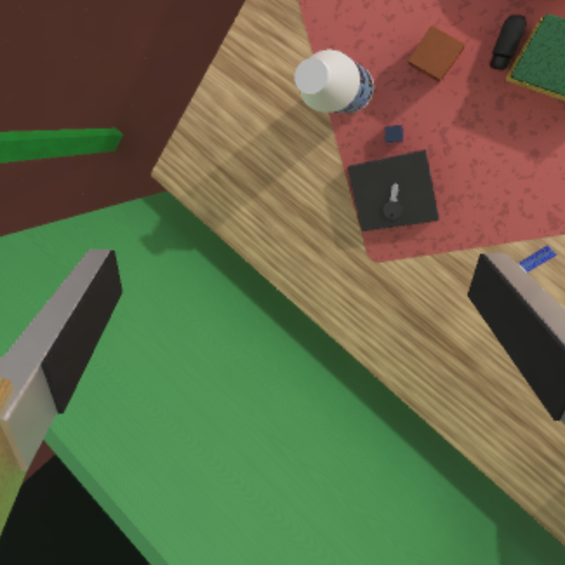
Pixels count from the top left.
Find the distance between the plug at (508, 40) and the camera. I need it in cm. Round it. approx. 39 cm
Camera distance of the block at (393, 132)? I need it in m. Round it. approx. 0.46 m
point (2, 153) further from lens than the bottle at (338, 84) yes
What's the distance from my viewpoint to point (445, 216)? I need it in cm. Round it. approx. 50 cm
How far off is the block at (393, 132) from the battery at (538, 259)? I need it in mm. approx. 218 mm
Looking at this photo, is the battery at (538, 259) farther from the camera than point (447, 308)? no
